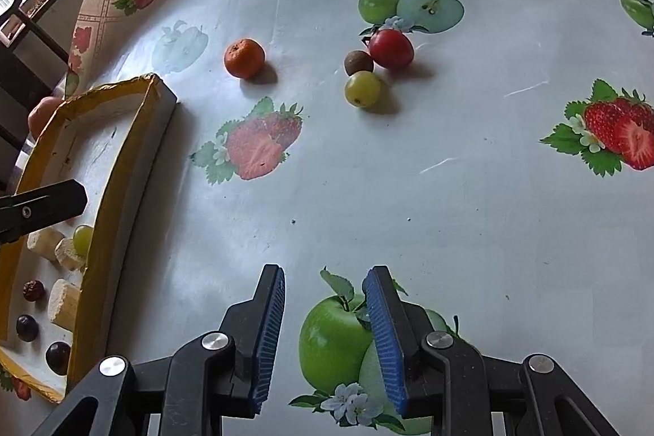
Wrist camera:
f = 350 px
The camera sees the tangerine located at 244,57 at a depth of 27.1 centimetres.
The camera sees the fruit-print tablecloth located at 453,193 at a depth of 18.1 centimetres.
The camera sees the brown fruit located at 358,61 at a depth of 23.4 centimetres.
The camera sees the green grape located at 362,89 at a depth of 22.1 centimetres.
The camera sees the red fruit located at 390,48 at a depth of 22.4 centimetres.
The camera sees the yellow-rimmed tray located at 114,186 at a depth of 22.9 centimetres.
